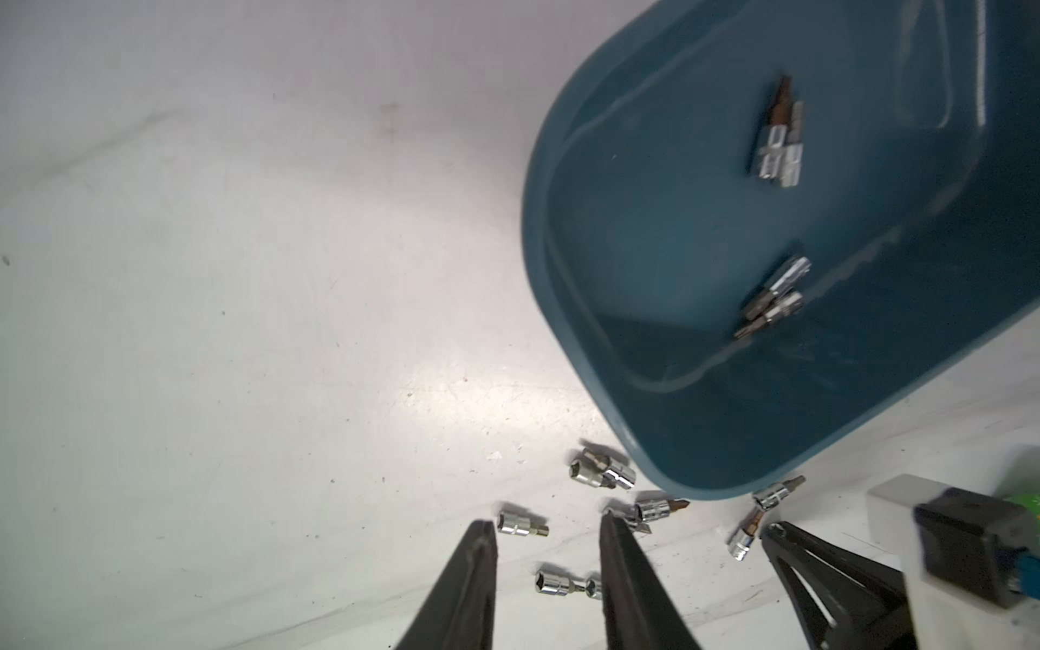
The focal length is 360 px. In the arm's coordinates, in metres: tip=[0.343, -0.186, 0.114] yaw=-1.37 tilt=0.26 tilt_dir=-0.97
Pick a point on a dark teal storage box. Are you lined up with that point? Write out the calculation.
Dark teal storage box: at (655, 235)
Spot straight below the gripper: (481, 358)
Offset right in the picture ≈ 0.085 m
Offset up in the picture ≈ 0.055 m
Picture right, in the arm's axes = (cos(yaw), sin(yaw)) = (cos(-1.37), sin(-1.37)) = (0.199, -0.980)
Picture up, in the arm's axes = (-sin(yaw), cos(yaw)) = (0.980, 0.199)
Move = offset right × picture right + offset up × picture up = 0.085 × (0.199, -0.980) + 0.055 × (0.980, 0.199) = (0.071, -0.072) m
Target = tip + move = (0.343, -0.186) + (0.071, -0.072) = (0.414, -0.258) m
Distance to move = √(0.071² + (-0.072)²) = 0.101 m
Lined up (within 0.02 m)? 0.101 ≥ 0.02, so no
